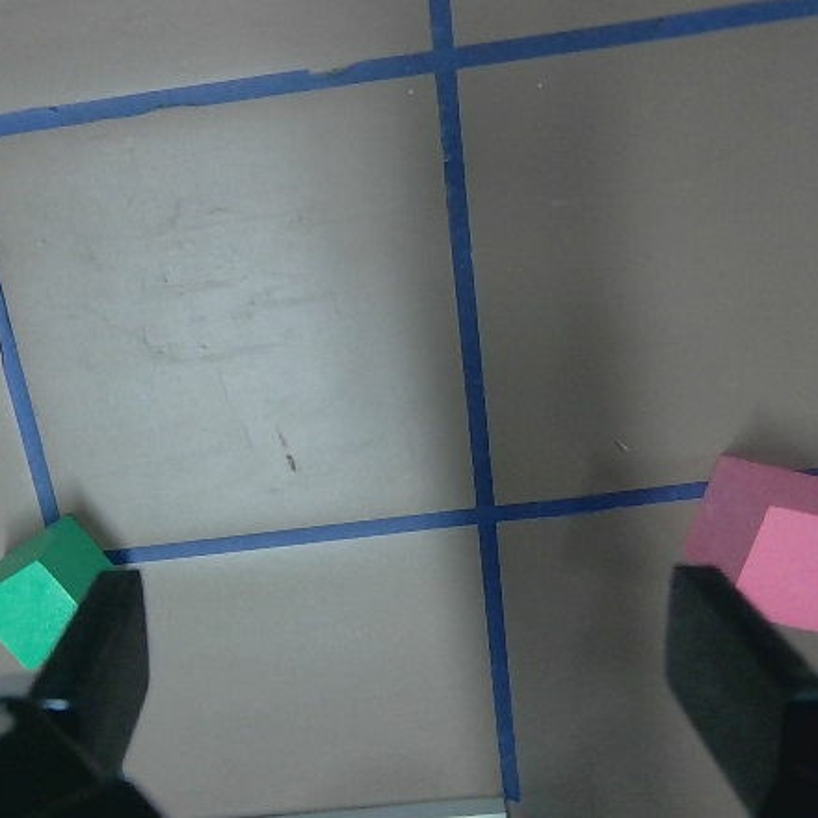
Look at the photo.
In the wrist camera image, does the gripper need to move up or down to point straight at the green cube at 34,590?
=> down
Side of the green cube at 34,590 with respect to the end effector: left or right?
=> left
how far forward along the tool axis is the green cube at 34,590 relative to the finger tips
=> 10.0 in
